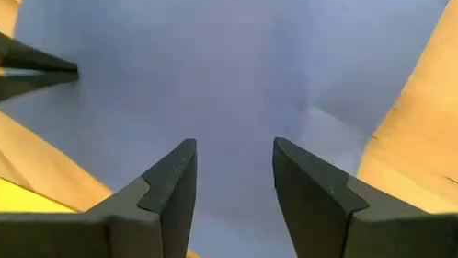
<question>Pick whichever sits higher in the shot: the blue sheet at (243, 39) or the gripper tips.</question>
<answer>the blue sheet at (243, 39)</answer>
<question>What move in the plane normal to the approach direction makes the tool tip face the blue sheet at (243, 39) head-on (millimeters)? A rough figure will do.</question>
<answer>8 to the right, then 28 up</answer>
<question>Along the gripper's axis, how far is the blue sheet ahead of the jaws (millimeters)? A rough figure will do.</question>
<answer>86</answer>
